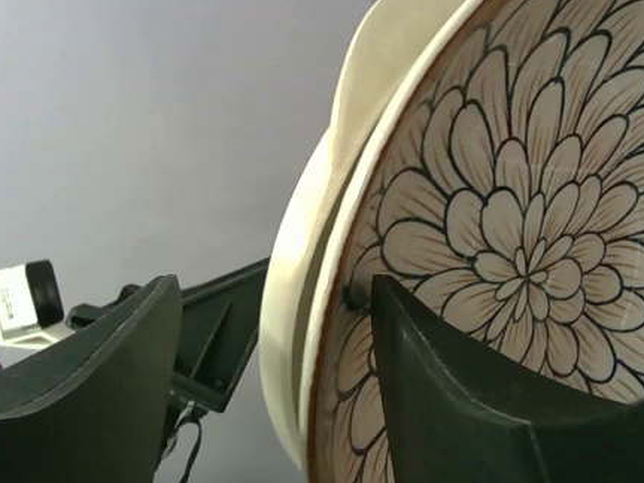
Along the viewing direction, how far away is the point at (567, 269)? [millimetres] A rough figure will do. Format: JSON
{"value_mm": 208}

How far off is the point at (416, 6) from whoever took this picture? [millimetres] A rough figure will do. Format: JSON
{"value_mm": 132}

distance camera the point at (225, 145)
[millimetres] A rough figure will do. Format: JSON
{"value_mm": 635}

Out of the point at (215, 206) and the point at (398, 315), which one is the farther away? Format: JSON
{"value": "point at (215, 206)"}

How much distance separates the camera from the point at (513, 151)? [millimetres] A rough figure will do. Format: JSON
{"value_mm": 171}

